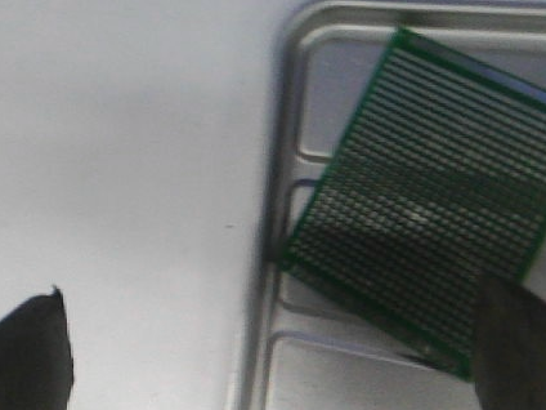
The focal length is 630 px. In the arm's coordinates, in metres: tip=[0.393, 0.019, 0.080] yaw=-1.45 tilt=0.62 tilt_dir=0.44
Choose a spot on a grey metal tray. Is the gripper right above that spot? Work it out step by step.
Grey metal tray: at (341, 408)
Going straight down, the gripper lands at: (326, 324)
Offset right in the image ≈ 0.002 m
Offset up in the image ≈ -0.021 m
Image right, in the arm's axes = (cos(yaw), sin(yaw)) = (cos(-1.45), sin(-1.45)) = (0.121, -0.993)
Image up, in the arm's axes = (-sin(yaw), cos(yaw)) = (0.993, 0.121)
Move = offset right · image right + offset up · image up = 0.002 · (0.121, -0.993) + (-0.021) · (0.993, 0.121) = (-0.021, -0.005) m
New position = tip + move = (0.393, 0.019) + (-0.021, -0.005) = (0.372, 0.014) m
Distance to move = √((-0.021)² + (-0.005)²) = 0.022 m
Lined up (within 0.02 m)? 0.022 ≥ 0.02, so no
